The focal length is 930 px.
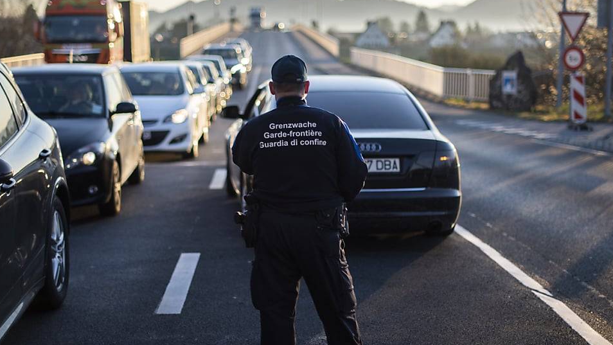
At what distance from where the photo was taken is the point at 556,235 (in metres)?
8.58

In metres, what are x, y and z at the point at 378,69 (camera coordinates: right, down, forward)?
(3.85, -5.56, 49.97)

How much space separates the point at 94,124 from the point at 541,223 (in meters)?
4.91

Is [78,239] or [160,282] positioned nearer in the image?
[160,282]

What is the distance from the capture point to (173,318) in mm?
5887

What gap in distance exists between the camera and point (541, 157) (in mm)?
15253

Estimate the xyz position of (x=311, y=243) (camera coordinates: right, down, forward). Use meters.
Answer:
(0.02, 0.31, 4.08)

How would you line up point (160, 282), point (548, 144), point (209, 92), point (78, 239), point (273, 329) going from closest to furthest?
1. point (273, 329)
2. point (160, 282)
3. point (78, 239)
4. point (548, 144)
5. point (209, 92)

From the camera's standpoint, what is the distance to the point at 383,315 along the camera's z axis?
5.91m

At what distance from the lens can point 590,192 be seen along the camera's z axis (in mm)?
11215

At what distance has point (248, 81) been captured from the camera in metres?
46.9

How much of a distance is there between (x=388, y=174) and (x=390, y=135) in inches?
13.3

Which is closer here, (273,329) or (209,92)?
(273,329)

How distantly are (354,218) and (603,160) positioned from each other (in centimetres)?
820

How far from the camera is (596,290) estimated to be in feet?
21.4

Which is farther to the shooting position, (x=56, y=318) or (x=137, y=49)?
(x=137, y=49)

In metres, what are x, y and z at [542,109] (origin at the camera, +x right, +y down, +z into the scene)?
(6.96, -1.86, 27.41)

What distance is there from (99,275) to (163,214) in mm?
3017

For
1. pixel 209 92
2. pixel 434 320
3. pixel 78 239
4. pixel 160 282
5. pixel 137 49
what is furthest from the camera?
pixel 137 49

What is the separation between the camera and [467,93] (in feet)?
104

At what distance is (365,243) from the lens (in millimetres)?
8408

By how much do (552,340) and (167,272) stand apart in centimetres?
319

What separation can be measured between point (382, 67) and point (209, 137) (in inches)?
1142
